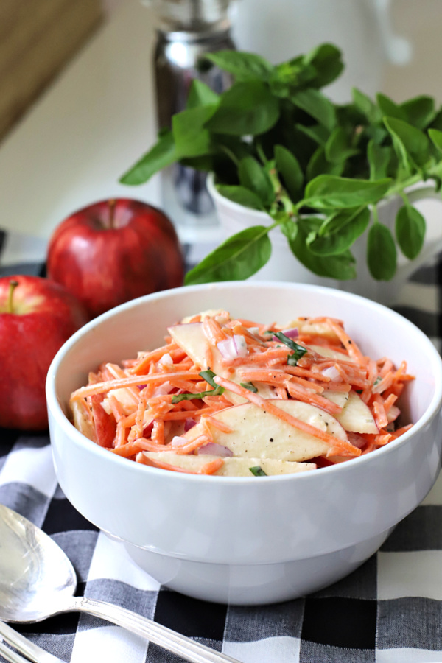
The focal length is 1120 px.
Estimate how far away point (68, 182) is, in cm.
76.4
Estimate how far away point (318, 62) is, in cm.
56.8
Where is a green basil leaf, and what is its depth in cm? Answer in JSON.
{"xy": [234, 258], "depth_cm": 50.4}
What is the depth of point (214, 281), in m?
0.505
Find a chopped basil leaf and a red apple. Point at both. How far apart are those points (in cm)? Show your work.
Chopped basil leaf: at (201, 394), depth ~ 42.6 cm
Red apple: at (115, 254), depth ~ 58.7 cm
Offset across the image ~ 8.0 cm
Depth offset = 58.7 - 42.6 = 16.1 cm
Total distance = sqrt(offset across the image**2 + depth offset**2) = sqrt(8.0**2 + 16.1**2) = 18.0 cm
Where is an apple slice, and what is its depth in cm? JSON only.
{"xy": [229, 463], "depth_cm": 39.8}
